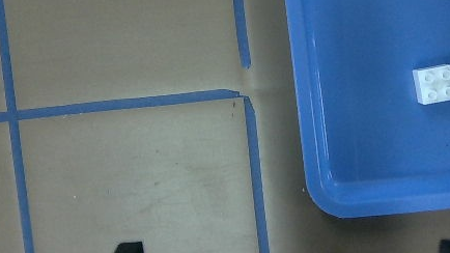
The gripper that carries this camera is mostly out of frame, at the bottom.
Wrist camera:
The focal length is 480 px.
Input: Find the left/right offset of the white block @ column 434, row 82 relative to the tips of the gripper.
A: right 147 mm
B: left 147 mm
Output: A
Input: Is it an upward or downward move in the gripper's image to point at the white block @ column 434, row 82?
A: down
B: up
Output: B
